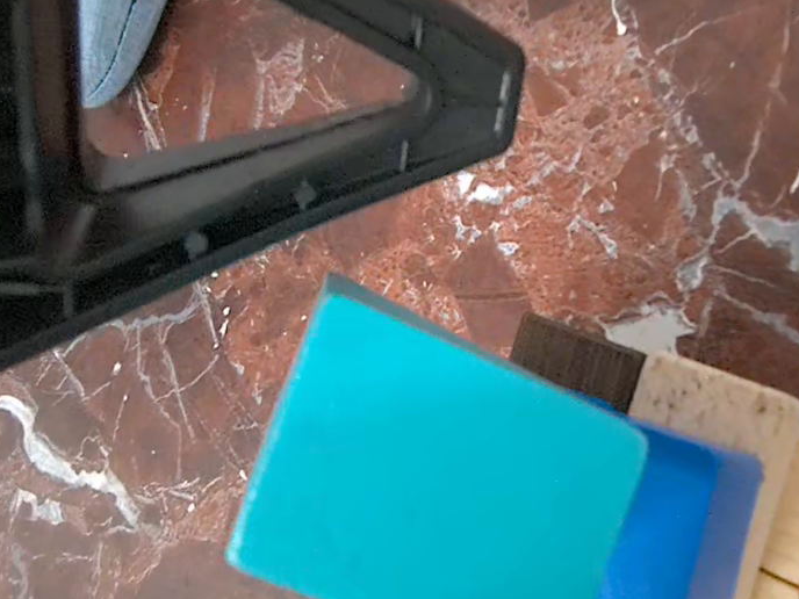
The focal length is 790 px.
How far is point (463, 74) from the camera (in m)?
0.108
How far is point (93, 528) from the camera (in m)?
0.286
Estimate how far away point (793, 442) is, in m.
0.149
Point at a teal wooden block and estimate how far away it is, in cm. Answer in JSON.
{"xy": [439, 483], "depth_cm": 8.7}
